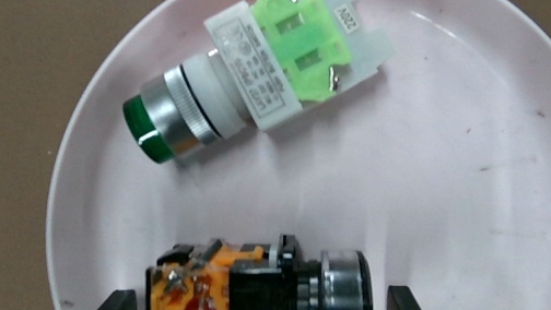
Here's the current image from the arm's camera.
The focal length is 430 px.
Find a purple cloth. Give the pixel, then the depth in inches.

There isn't a purple cloth in this view.

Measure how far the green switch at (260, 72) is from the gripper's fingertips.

3.6 in

